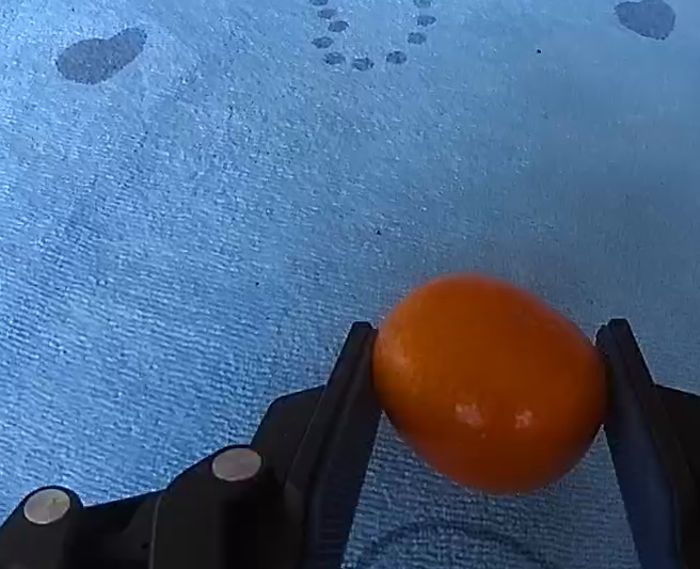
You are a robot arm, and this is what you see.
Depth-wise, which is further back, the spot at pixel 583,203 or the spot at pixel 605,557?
Given the spot at pixel 583,203 and the spot at pixel 605,557, the farther one from the lens is the spot at pixel 583,203.

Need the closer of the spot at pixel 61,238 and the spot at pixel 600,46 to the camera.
Of the spot at pixel 61,238 and the spot at pixel 600,46, the camera is closer to the spot at pixel 61,238.

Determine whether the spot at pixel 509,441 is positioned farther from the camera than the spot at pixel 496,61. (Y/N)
N

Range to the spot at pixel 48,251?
Seen from the camera, the spot at pixel 48,251 lies at a depth of 17.1 centimeters.

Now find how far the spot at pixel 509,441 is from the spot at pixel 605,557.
A straight line from the spot at pixel 605,557 to the spot at pixel 509,441 would be 6.2 centimeters long.

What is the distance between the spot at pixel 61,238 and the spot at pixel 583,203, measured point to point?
The spot at pixel 583,203 lies at a distance from the spot at pixel 61,238 of about 15.6 centimeters.

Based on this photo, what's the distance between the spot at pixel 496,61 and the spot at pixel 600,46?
The Euclidean distance from the spot at pixel 496,61 to the spot at pixel 600,46 measures 5.1 centimeters.

